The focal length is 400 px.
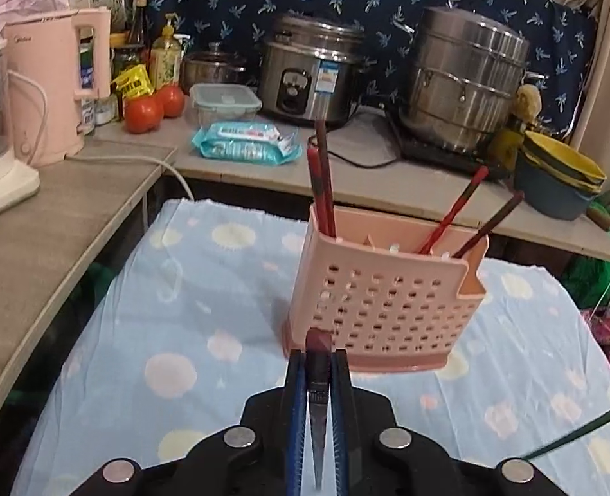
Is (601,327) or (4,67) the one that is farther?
(601,327)

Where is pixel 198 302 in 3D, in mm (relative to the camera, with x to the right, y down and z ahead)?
(-115, 58, 415)

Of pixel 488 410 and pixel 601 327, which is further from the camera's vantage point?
pixel 601 327

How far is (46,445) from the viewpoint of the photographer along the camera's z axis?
24.7 cm

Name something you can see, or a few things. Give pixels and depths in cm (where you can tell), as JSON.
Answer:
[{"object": "green chopstick", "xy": [593, 424]}, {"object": "pink perforated holder", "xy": [381, 304], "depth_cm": 34.0}, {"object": "dark red chopstick", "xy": [320, 347], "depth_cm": 12.3}]

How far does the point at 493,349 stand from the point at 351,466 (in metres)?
0.45

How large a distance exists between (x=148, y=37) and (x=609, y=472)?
4.233ft

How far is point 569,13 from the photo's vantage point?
88.0 cm

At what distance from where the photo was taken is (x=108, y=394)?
302 millimetres

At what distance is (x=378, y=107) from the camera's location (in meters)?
1.21

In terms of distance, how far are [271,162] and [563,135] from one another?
0.94 metres

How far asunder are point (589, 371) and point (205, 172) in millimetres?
682

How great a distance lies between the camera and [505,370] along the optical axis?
41.6 cm

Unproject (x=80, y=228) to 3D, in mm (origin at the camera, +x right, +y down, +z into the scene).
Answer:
(-270, -24, 421)

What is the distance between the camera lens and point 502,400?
1.237 ft

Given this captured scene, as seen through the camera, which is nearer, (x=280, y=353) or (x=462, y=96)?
(x=280, y=353)

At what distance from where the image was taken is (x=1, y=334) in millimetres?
275

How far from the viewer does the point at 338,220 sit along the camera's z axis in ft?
1.18
